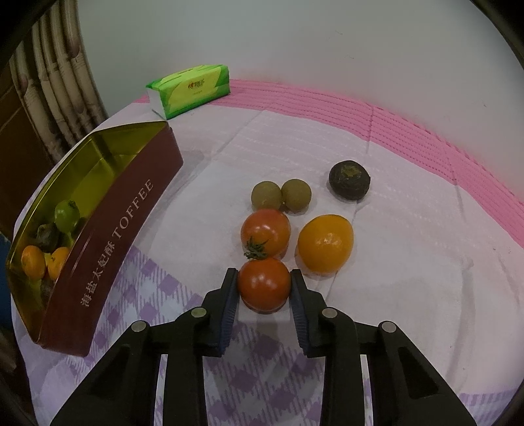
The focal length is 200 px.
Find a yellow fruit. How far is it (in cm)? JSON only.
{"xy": [325, 242], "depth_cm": 11.2}
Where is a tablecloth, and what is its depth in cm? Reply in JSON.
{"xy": [409, 262], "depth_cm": 12.7}
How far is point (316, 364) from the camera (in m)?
0.095
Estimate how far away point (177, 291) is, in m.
0.123
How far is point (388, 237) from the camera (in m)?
0.142
